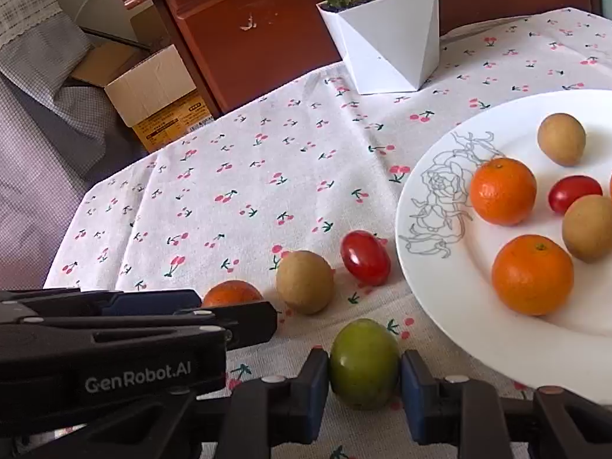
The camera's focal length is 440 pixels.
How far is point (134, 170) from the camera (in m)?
0.388
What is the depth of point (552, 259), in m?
0.148
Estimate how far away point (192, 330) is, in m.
0.122
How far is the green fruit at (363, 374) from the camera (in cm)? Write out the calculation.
Real size ≈ 3.0 cm
Endpoints: (361, 409), (367, 319)
Apparent size = sqrt((367 - 361)^2 + (409 - 319)^2) = 90 px
Distance from the camera = focal length * real size / apparent size = 440 * 3.0 / 90 = 14.7 cm
